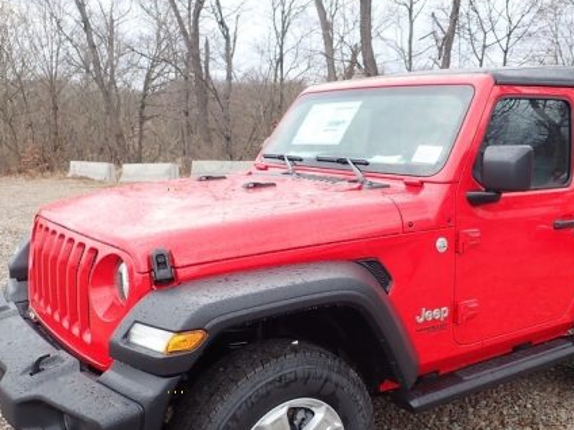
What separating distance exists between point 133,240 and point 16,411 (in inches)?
29.4

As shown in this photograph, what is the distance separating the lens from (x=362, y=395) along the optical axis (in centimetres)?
235

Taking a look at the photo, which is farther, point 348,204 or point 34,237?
point 34,237

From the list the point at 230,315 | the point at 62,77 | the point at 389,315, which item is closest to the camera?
the point at 230,315

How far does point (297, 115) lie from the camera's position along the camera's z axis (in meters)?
3.87

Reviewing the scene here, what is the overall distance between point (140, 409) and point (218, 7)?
24.4 metres

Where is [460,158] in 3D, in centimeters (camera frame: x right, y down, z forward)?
(83, -27, 266)

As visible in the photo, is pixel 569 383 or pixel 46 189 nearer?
pixel 569 383

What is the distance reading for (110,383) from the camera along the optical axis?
202cm

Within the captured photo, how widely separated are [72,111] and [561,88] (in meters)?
25.4

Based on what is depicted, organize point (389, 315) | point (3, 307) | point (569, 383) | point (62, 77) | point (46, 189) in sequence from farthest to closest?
point (62, 77), point (46, 189), point (569, 383), point (3, 307), point (389, 315)

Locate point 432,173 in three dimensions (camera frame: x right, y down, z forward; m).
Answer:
(0.70, -0.20, 2.68)

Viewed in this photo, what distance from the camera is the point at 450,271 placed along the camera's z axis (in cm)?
261

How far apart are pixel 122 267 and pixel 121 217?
375 mm

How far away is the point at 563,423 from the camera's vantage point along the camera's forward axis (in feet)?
10.6

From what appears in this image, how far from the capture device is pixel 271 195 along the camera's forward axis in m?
2.74

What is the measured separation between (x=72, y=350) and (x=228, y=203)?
0.91m

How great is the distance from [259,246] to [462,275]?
1.07 metres

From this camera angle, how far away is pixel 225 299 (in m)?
1.99

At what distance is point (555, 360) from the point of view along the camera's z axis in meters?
3.06

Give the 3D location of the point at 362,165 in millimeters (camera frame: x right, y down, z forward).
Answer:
(408, -266, 3043)

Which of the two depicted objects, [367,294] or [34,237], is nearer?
[367,294]

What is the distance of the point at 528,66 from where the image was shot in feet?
10.4
